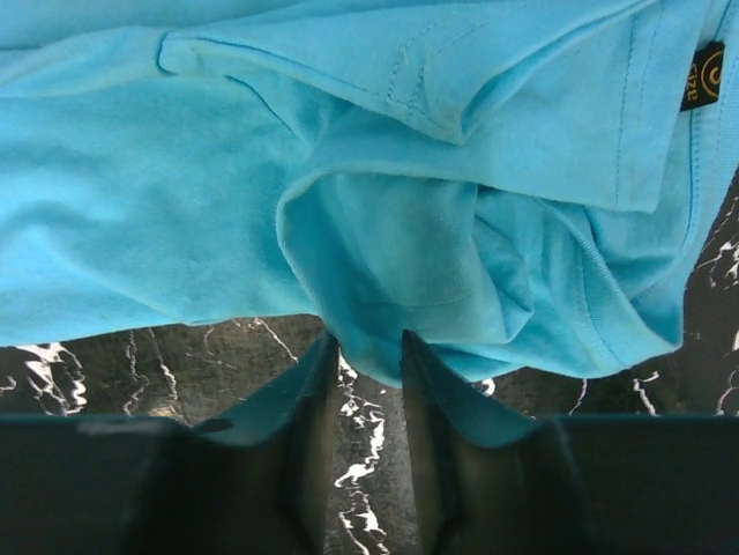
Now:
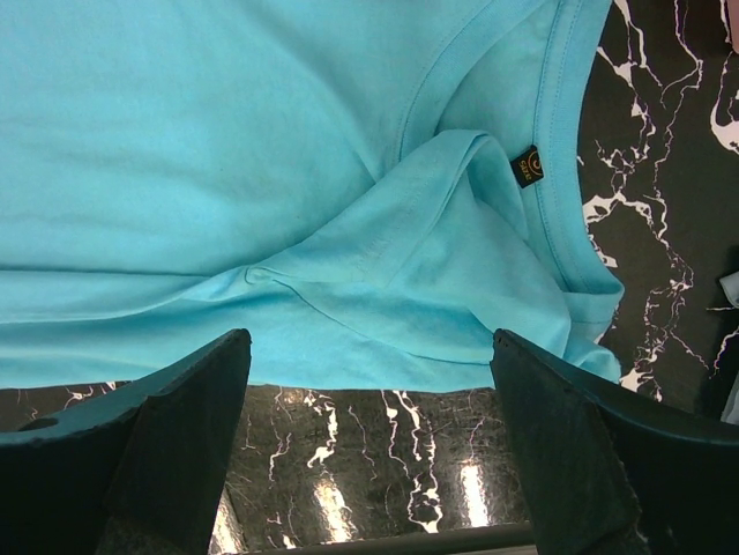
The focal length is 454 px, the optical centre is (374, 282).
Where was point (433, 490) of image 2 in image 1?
hidden
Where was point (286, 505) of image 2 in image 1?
hidden
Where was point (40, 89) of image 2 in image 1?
out of view
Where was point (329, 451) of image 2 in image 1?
[367, 469]
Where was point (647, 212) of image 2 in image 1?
out of view
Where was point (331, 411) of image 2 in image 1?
[379, 422]
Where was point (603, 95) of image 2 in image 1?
out of view
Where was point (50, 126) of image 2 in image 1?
out of view
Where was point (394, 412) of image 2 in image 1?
hidden
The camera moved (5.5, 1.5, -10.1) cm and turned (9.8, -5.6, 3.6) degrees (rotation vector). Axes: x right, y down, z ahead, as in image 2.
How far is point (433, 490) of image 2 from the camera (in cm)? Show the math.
Match in image 1: hidden, so can't triangulate
Estimated depth ≈ 30.9 cm
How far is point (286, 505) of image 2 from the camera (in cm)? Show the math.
Match in image 1: hidden, so can't triangulate
Estimated depth ≈ 32.0 cm
